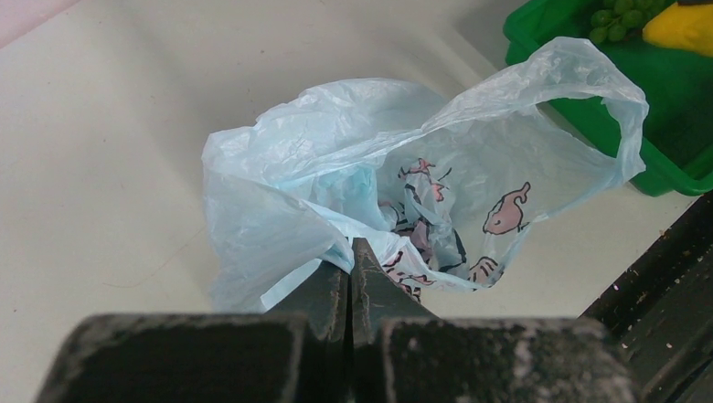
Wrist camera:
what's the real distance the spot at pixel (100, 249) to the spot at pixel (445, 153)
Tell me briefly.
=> Around 38.3 cm.
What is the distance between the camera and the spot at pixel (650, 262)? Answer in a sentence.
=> It's about 38.6 cm away.
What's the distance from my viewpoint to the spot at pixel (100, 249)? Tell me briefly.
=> Somewhere near 42.1 cm.
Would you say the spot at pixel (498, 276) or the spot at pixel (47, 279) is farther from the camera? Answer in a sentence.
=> The spot at pixel (47, 279) sits farther back.
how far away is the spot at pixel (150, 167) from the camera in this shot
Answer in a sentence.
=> Its depth is about 44.9 cm.
